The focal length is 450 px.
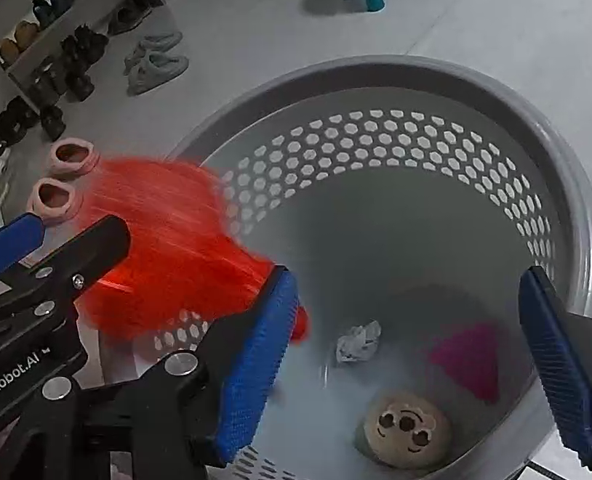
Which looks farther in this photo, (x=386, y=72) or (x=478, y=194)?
(x=478, y=194)

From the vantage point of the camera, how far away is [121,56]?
67.18 inches

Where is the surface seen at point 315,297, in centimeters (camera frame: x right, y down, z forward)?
(1.7, 5.3, 41.4)

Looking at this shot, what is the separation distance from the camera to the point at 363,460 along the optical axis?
1.207ft

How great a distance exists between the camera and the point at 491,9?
0.938 m

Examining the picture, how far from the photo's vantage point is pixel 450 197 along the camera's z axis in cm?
30.1

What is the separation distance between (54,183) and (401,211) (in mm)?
1221

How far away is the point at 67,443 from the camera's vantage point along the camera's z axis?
0.221 feet

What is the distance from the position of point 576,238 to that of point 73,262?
0.186 m

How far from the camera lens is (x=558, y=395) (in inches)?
3.05

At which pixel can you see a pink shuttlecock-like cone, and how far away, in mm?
[468,358], 354 mm

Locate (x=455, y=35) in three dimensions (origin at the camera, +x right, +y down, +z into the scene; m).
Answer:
(0.366, -0.485, 0.932)

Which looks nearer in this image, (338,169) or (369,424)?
(338,169)

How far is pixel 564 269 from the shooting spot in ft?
0.509

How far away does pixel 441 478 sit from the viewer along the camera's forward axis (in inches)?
5.15

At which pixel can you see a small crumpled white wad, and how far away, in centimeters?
[358,341], 42.3 centimeters

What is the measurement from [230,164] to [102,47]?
1.969 m

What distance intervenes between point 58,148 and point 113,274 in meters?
1.339

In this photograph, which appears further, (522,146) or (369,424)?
(369,424)
